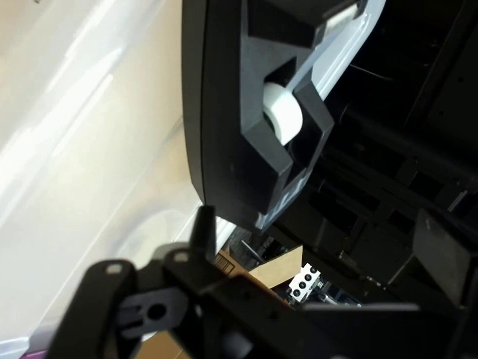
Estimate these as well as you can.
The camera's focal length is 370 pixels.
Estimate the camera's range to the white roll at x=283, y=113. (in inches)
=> approx. 7.7 in
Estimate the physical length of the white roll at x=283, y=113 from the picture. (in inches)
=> approx. 1.4 in
